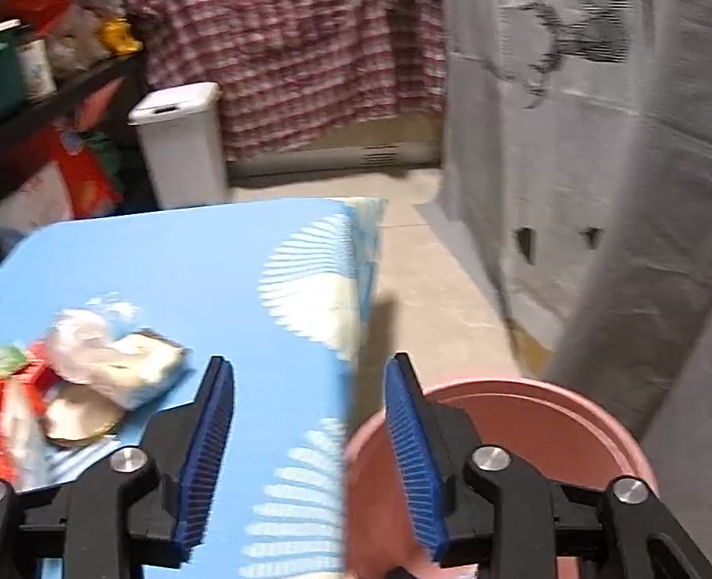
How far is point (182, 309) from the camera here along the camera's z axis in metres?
0.451

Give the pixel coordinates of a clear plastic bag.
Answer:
[90,343]

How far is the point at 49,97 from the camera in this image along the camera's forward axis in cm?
70.6

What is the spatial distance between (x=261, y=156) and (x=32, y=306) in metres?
1.020

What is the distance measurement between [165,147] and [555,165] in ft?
2.942

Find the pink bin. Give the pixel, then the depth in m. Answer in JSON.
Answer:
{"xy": [528, 412], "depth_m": 0.404}

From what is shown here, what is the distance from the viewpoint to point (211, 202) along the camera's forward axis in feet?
3.923

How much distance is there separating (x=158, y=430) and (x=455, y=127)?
1109 millimetres

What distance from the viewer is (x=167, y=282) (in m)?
0.487

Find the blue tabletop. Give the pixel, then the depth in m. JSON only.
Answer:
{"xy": [183, 288], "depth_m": 0.477}

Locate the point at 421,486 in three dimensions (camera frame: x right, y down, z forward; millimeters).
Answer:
(13, 37, 85)

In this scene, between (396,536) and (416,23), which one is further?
(416,23)

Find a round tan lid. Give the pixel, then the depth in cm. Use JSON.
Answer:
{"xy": [77, 421], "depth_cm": 33.1}

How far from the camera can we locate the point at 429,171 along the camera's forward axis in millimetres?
1418

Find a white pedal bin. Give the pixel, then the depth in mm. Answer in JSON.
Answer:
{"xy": [183, 148], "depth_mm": 1075}

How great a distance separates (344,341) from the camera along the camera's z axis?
412 mm

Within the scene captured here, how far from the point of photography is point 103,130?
3.653 feet

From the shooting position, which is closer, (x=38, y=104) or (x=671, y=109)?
(x=671, y=109)

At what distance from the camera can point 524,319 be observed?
724 mm

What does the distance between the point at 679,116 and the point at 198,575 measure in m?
0.455

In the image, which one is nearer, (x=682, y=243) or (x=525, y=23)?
(x=682, y=243)

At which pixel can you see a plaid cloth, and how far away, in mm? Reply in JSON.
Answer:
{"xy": [293, 30], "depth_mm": 1110}

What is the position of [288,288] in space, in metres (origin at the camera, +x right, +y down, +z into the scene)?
(-0.066, -0.001, 0.467)
